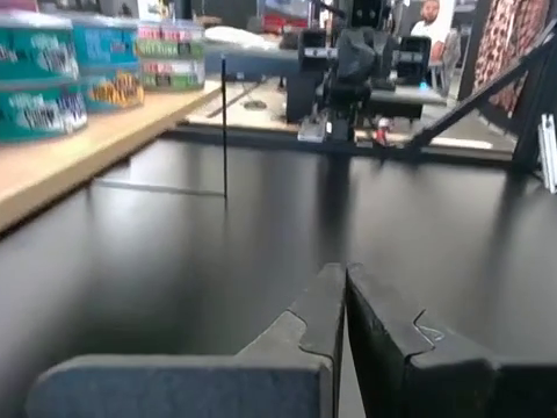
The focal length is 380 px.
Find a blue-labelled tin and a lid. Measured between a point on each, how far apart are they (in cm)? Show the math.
Blue-labelled tin: pixel (1, 114), depth ≈ 20.6 cm
Lid: pixel (14, 22), depth ≈ 19.9 cm
Offset in the image plane ≈ 4.9 cm
Depth offset = 20.6 − 19.9 = 0.7 cm
Straight-line distance = √(offset in the image plane² + depth offset²) = √(4.9² + 0.7²) = 4.9 cm
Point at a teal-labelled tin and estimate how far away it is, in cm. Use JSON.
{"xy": [7, 45], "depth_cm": 19.9}
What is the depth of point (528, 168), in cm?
73.0
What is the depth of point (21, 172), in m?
0.18
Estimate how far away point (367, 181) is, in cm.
62.7
